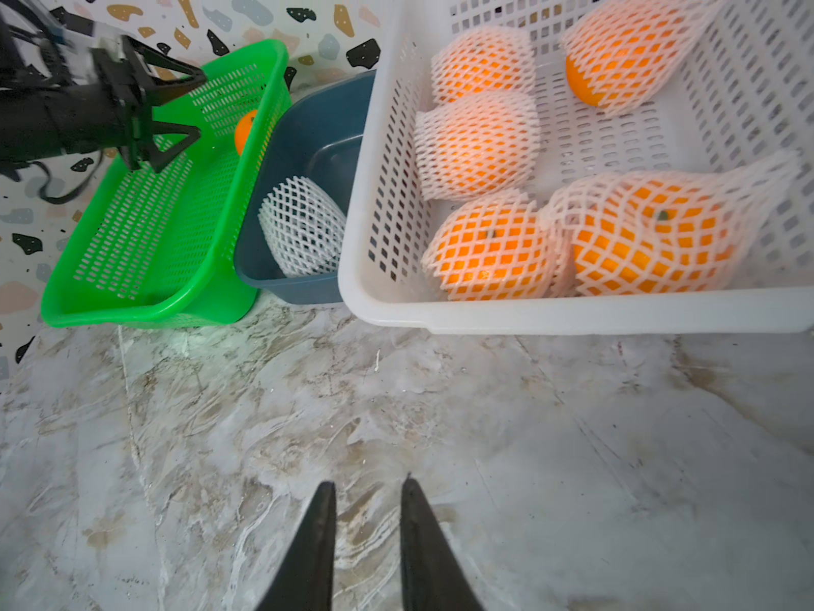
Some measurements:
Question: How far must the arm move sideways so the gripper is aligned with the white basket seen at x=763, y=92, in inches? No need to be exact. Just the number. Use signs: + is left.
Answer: -9

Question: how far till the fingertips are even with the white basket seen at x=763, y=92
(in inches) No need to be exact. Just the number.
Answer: 7

